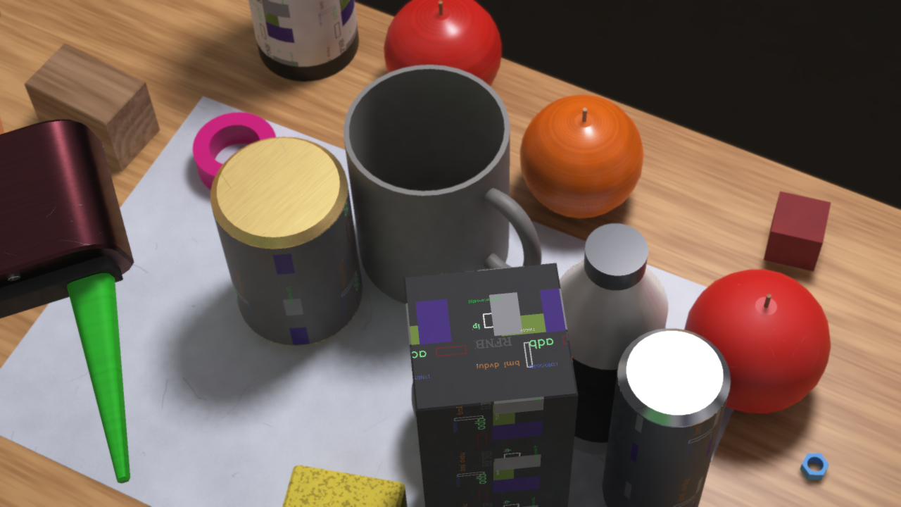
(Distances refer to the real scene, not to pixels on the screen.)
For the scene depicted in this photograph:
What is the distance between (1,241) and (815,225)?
486 mm

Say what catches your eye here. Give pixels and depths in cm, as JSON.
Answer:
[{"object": "block", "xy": [797, 231], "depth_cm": 86.7}, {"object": "nut", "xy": [816, 460], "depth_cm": 81.5}]

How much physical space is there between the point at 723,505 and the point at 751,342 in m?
0.093

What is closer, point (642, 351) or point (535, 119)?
point (642, 351)

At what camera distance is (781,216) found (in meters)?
0.873

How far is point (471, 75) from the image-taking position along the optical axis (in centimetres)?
83.1

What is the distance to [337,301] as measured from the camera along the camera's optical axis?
0.842m

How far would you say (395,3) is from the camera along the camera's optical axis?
1.438 m

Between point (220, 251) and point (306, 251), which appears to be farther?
point (220, 251)

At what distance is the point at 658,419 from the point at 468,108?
0.246 meters

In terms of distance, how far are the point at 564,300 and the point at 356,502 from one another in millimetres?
155

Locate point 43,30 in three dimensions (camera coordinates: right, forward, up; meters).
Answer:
(-0.277, 1.013, 0.152)

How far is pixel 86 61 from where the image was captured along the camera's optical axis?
0.931m

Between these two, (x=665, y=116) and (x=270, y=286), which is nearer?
(x=270, y=286)

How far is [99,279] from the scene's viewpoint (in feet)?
1.935

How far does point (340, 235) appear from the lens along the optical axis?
2.630 feet

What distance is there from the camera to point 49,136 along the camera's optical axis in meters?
0.584

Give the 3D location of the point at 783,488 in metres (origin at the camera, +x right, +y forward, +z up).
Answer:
(0.181, 0.810, -0.128)
